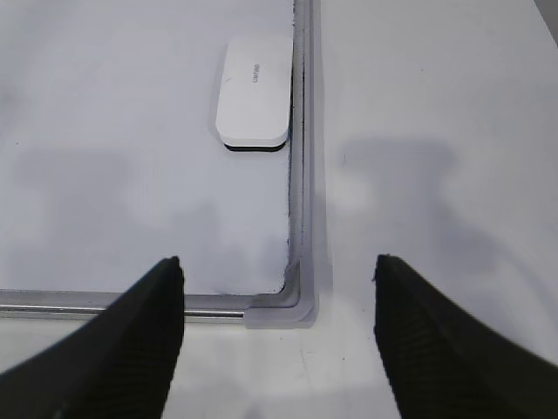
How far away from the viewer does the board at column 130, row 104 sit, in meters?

0.407

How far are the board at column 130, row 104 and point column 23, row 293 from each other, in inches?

7.5

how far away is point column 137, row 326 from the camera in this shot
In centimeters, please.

8.6

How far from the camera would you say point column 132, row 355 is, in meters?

0.084

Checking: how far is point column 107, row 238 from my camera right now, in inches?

13.0

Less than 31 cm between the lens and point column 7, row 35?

No.

